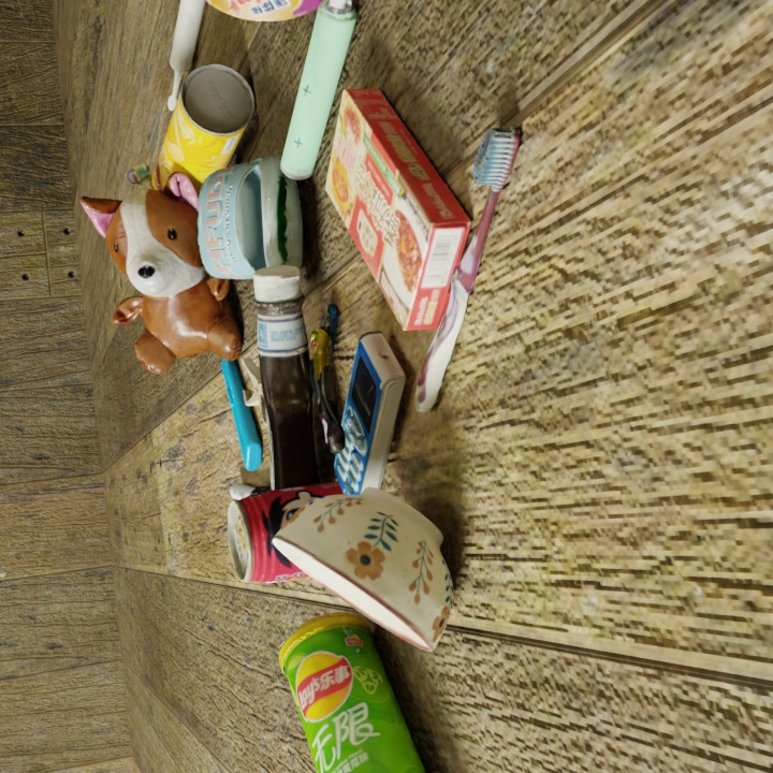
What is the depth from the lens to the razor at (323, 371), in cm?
69.5
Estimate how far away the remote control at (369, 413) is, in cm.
66.0
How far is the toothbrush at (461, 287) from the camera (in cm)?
52.5
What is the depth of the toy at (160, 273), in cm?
100.3
